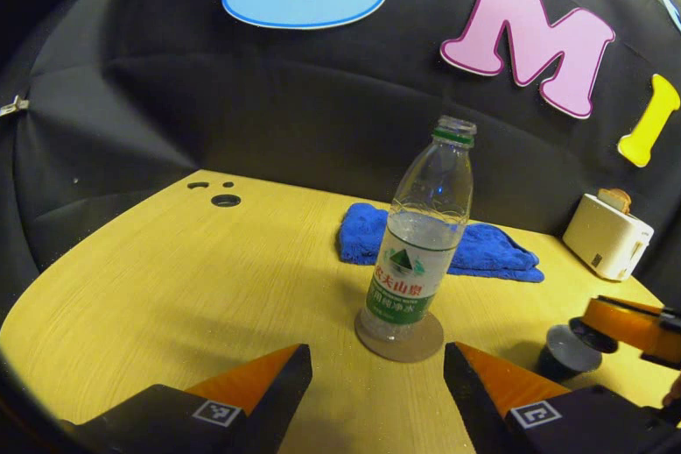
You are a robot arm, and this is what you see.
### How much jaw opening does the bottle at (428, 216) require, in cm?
6.0 cm

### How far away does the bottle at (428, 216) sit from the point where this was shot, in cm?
19.9 cm

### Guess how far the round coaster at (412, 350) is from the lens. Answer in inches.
10.5 in

